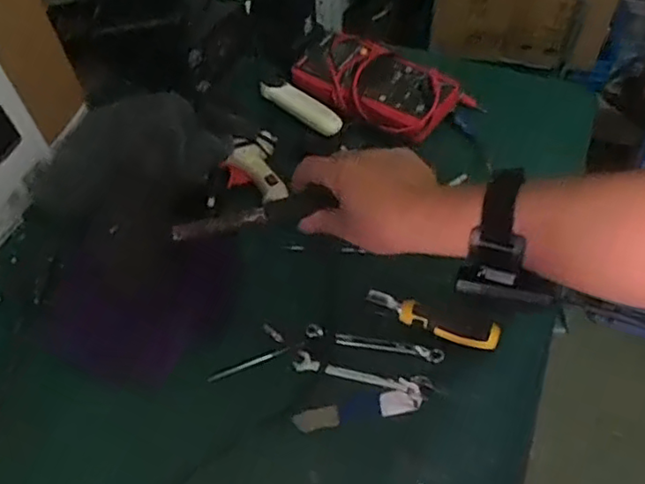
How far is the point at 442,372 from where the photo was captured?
529 mm

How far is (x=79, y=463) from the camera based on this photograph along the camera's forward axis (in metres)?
0.540

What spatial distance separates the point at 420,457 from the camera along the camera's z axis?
0.495m

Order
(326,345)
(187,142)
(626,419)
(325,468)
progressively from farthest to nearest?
(626,419) → (187,142) → (326,345) → (325,468)

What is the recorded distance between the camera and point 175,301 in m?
0.597

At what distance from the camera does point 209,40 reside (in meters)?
0.694

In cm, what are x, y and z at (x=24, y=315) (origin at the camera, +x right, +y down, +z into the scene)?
(-27.4, 6.8, 56.3)

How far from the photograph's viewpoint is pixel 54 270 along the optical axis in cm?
58.0

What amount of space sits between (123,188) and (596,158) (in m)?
1.464

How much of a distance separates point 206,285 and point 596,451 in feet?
3.530

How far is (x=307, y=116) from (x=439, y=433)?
0.370 metres

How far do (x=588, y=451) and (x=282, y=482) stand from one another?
1058 mm

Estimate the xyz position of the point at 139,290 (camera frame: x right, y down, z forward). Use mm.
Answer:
(-177, 47, 592)

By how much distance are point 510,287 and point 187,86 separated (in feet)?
1.492

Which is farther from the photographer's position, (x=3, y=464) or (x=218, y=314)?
(x=218, y=314)

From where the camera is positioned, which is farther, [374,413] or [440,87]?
[440,87]

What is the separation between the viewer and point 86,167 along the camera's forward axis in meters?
0.611

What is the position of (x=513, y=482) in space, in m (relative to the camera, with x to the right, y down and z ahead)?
(0.150, 0.188, 0.477)

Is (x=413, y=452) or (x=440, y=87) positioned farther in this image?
(x=440, y=87)

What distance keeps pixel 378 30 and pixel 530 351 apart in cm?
153.1

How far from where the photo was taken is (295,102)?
0.699 m

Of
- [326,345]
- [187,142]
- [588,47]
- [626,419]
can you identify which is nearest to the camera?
[326,345]

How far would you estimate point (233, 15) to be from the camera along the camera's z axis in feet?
2.322
